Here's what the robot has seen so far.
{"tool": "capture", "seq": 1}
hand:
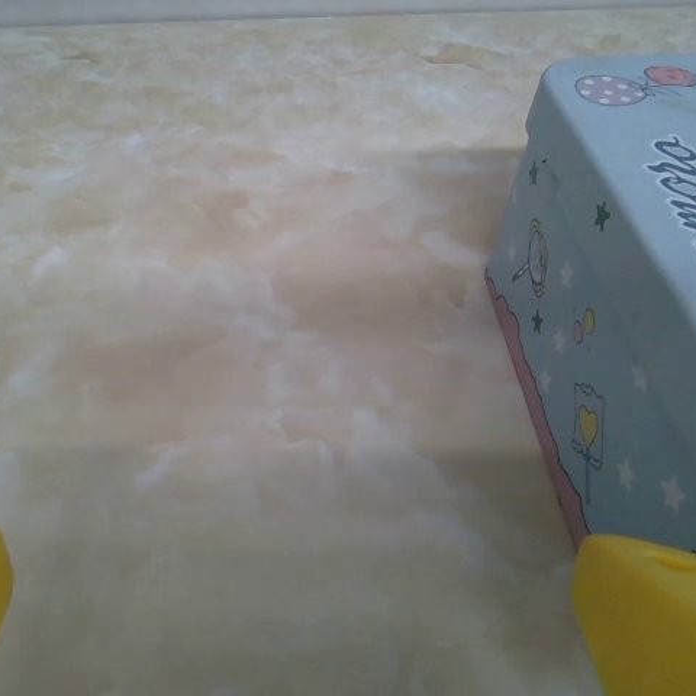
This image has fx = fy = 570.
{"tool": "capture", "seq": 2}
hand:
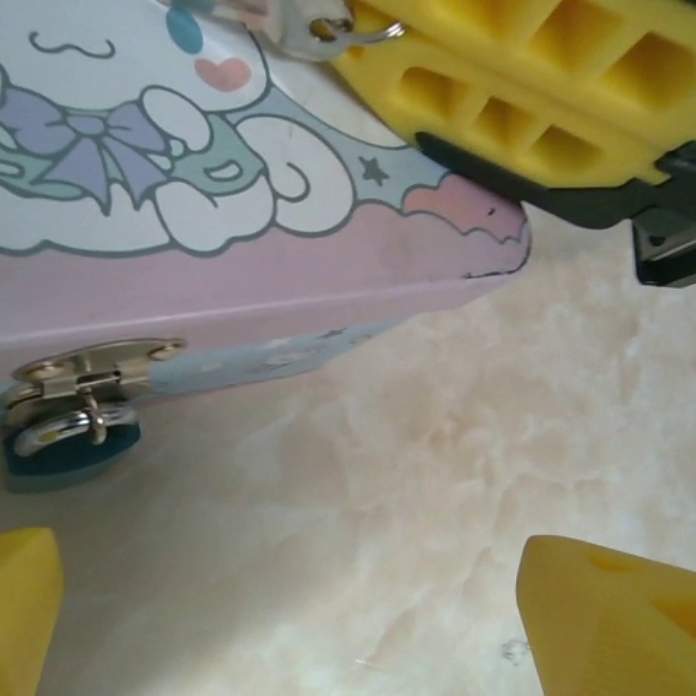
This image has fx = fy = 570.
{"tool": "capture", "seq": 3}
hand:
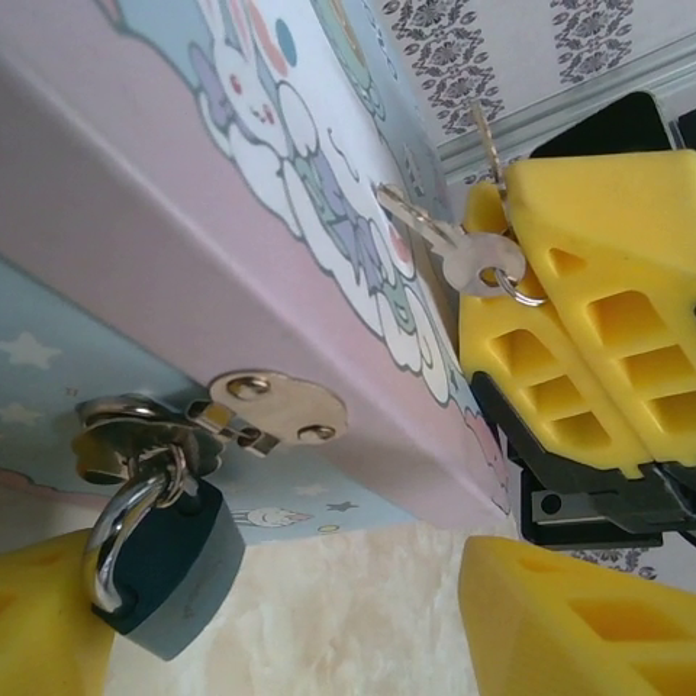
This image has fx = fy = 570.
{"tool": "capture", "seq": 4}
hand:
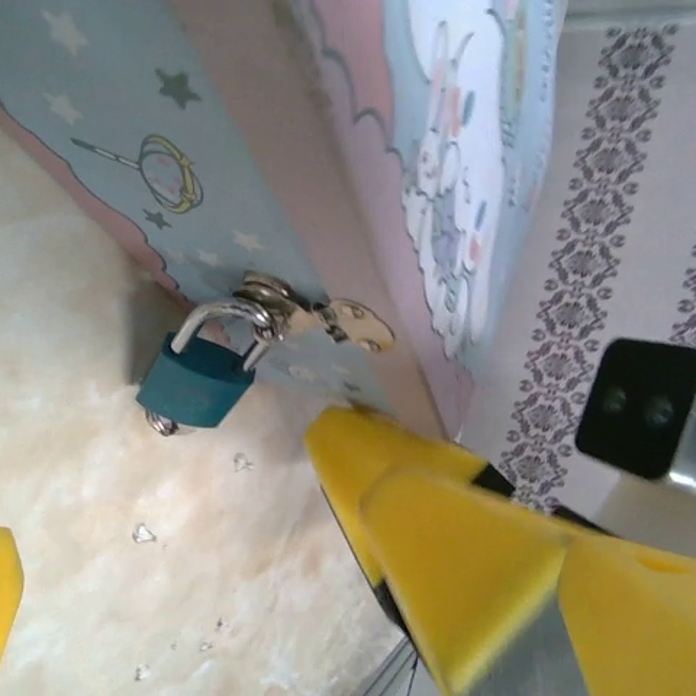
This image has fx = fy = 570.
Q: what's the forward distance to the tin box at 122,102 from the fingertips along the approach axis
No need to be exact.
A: 1in
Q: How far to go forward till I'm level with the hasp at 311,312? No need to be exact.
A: 2in
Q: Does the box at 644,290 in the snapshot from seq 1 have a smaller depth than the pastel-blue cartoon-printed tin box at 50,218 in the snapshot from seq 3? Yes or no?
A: no
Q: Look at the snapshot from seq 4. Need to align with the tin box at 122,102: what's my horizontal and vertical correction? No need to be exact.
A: 1in left / 3in up
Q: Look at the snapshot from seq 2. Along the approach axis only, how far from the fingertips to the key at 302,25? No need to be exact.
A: 1in
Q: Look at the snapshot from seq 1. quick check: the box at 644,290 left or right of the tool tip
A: right
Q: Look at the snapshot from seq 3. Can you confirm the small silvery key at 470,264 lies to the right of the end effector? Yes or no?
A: yes
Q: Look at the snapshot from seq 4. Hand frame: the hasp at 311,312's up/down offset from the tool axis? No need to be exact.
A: 1in up
